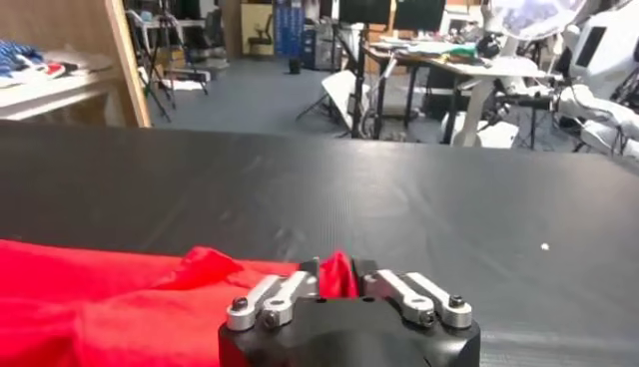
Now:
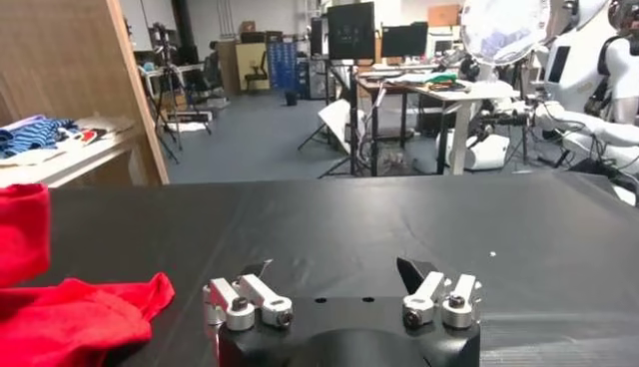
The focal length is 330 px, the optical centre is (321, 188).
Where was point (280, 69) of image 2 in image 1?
[285, 35]
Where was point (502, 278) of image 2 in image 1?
[564, 282]
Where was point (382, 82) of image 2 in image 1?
[394, 52]
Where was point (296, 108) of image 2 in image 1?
[298, 77]
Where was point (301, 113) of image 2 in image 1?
[303, 82]
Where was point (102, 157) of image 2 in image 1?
[70, 96]
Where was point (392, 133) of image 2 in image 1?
[397, 111]
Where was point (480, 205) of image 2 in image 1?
[519, 184]
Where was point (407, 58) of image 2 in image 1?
[420, 33]
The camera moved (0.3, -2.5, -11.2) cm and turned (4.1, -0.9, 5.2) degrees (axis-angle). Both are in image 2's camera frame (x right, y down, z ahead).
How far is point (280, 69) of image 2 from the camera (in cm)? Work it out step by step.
In image 1: (285, 35)
Lens distortion: small
Without the rotation = (285, 35) rotated by (-4.1, 0.9, -5.2) degrees = (279, 67)
Parallax in y = 67 − 69 = -2 px, too small to triangulate
Estimated depth ≈ 684.6 cm
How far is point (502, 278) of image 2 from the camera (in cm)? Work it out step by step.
In image 1: (564, 282)
Lens distortion: small
Without the rotation = (564, 282) rotated by (-4.1, 0.9, -5.2) degrees = (586, 286)
Parallax in x = 586 − 502 = 84 px
Pixels from centre = 586 − 321 = 265 px
Depth = (focal length × move right − pixels from centre × move ahead) ÷ parallax = (330 × 0.3 − 265 × (-11.2)) ÷ 84 = (99 − (-2968)) ÷ 84 = 3067 ÷ 84 = 36.5 cm
